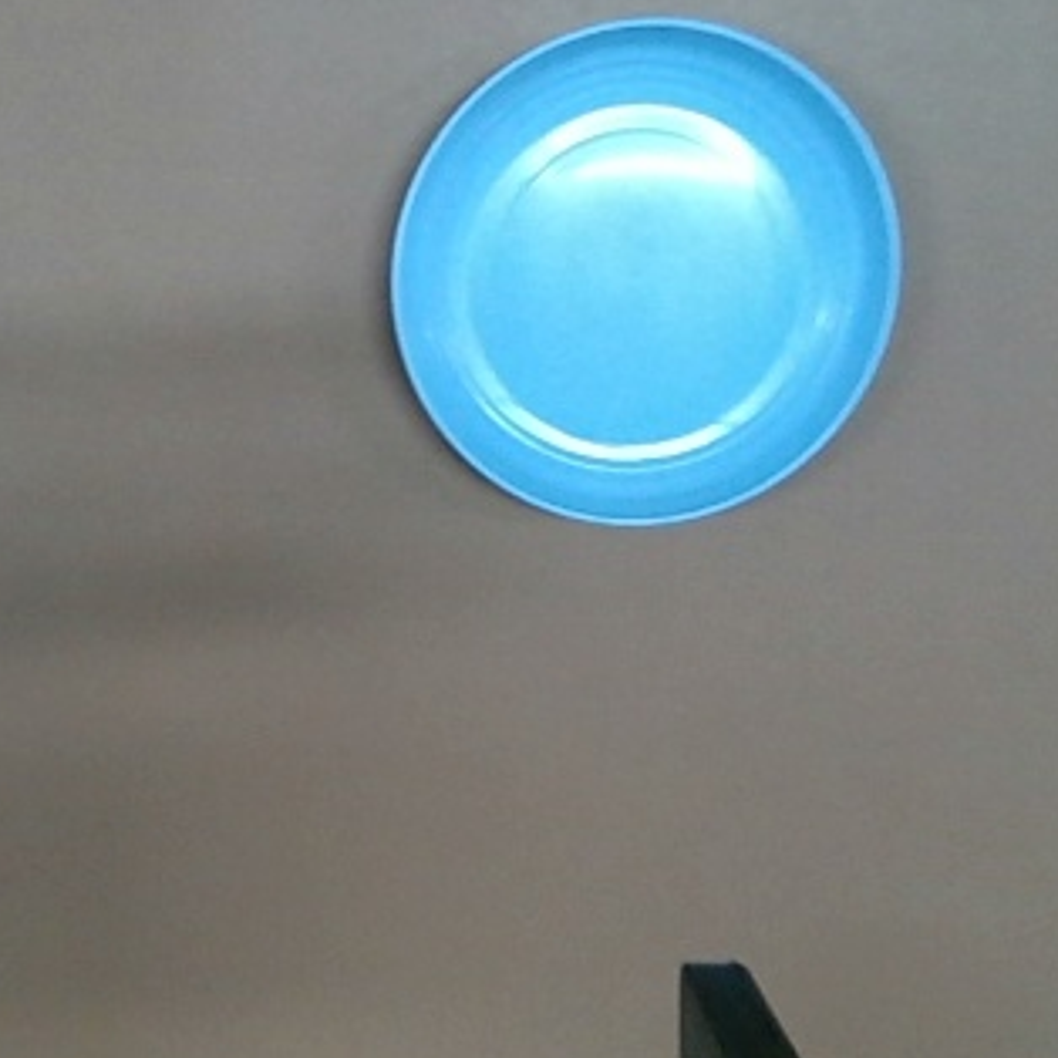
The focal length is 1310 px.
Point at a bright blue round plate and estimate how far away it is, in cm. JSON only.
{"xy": [651, 237], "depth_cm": 52.2}
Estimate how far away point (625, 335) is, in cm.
53.3
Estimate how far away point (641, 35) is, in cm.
48.9
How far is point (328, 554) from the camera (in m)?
0.570
